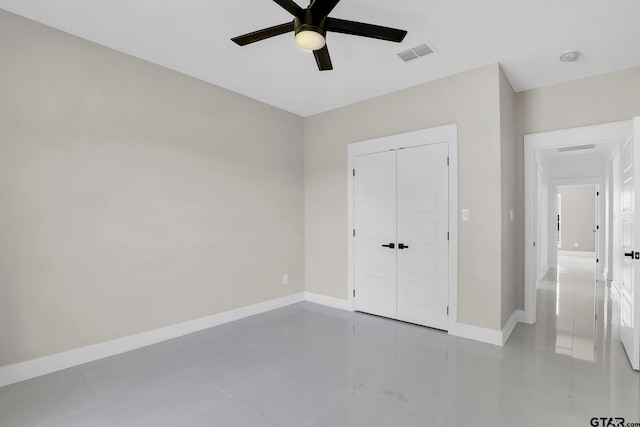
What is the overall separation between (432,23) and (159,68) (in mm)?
2694

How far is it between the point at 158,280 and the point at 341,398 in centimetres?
217

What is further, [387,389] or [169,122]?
[169,122]

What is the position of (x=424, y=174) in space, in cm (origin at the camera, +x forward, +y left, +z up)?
(367, -125, 46)

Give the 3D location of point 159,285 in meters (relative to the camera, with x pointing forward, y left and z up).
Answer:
(3.20, 1.67, -0.75)

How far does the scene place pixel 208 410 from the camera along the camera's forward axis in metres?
2.07

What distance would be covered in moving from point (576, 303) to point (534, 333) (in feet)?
5.87

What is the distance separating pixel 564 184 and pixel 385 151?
6.11m

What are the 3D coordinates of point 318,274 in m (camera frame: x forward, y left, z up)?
(4.70, 0.02, -0.93)

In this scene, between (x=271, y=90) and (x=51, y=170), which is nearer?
(x=51, y=170)

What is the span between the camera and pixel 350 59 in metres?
3.10

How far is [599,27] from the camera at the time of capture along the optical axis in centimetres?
255

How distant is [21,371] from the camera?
2.42 meters

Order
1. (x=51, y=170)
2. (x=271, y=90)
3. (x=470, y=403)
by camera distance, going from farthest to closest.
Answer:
(x=271, y=90) → (x=51, y=170) → (x=470, y=403)

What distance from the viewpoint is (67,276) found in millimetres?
2652

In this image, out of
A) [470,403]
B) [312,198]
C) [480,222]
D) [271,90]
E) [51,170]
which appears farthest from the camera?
[312,198]

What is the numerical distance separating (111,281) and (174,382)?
3.79 ft

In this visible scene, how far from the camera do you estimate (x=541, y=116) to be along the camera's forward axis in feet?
12.2

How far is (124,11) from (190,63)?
0.82 metres

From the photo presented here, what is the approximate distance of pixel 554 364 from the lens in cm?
271

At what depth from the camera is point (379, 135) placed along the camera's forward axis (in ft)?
13.3

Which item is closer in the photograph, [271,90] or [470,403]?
[470,403]

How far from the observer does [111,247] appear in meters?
2.88
